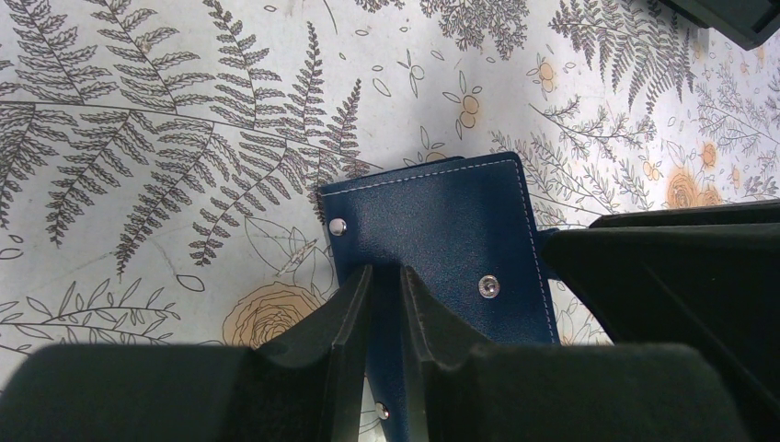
Q1. In the photo, does the wallet near [437, 216] appear to the left of the hand? Yes or no?
A1. no

Q2. How far in front of the tool tip does the wallet near [437, 216] sit along the gripper's axis, ignoring sideways offset?
A2. 19 mm

